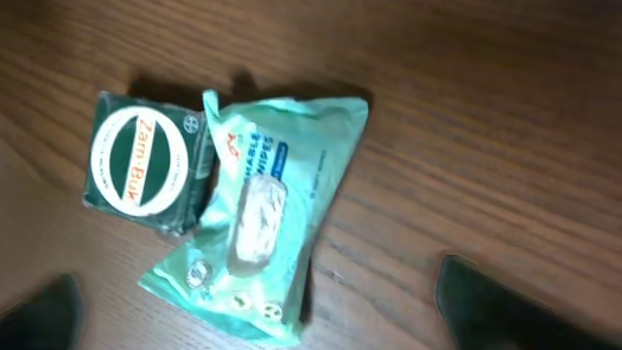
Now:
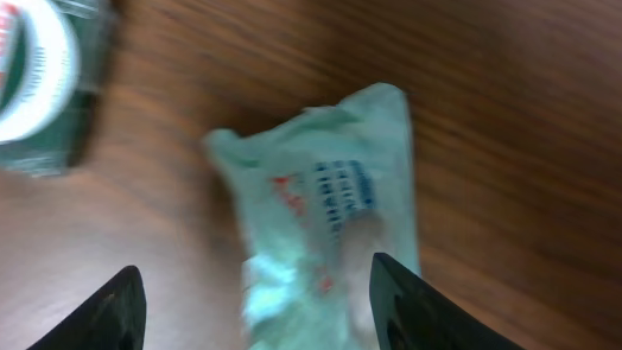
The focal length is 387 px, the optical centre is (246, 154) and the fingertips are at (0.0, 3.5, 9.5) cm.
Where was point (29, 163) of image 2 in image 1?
[165, 225]
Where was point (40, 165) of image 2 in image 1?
[172, 227]
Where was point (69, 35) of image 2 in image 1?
[182, 144]
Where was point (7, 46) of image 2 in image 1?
[148, 152]
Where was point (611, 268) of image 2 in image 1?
out of view
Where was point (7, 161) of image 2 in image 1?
[155, 225]
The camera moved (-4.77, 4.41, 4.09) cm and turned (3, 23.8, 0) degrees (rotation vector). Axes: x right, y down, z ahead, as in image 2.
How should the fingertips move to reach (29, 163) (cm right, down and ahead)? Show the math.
Same point in image 1: (165, 225)
Lens distortion: small
Without the rotation = (165, 225) rotated by (-3, -23.8, 0) degrees = (-34, 263)
Parallax in y = 263 - 163 = 100 px
Pixels from centre = 263 - 154 = 109 px
Depth = (focal length * move down - pixels from centre * move ahead) / parallax = (387 * 4.41 - 109 * 4.09) / 100 = (1706.67 - 445.81) / 100 = 1260.86 / 100 = 12.6 cm
Right of the camera = (x - centre x) * depth / focal length = (29 - 246) * 12.6 / 387 = -7.1 cm
Down from the camera = (y - centre y) * depth / focal length = (163 - 154) * 12.6 / 387 = 0.3 cm
Offset = (right, down, depth) - fingertips = (-7.1, 0.3, 12.6) - (0.0, 3.5, 9.5) = (-7.1, -3.2, 3.1) cm
Between the fingers? no
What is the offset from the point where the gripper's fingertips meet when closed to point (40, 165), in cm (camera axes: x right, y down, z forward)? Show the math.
Same point in image 1: (172, 227)
Lens distortion: small
Without the rotation = (172, 227) rotated by (-3, -23.8, 0) degrees = (-24, 265)
Parallax in y = 265 - 165 = 100 px
Pixels from centre = 265 - 154 = 111 px
Depth = (focal length * move down - pixels from centre * move ahead) / parallax = (387 * 4.41 - 111 * 4.09) / 100 = (1706.67 - 453.99) / 100 = 1252.68 / 100 = 12.5 cm
Right of the camera = (x - centre x) * depth / focal length = (40 - 246) * 12.5 / 387 = -6.7 cm
Down from the camera = (y - centre y) * depth / focal length = (165 - 154) * 12.5 / 387 = 0.4 cm
Offset = (right, down, depth) - fingertips = (-6.7, 0.4, 12.5) - (0.0, 3.5, 9.5) = (-6.7, -3.1, 3.0) cm
Between the fingers? no
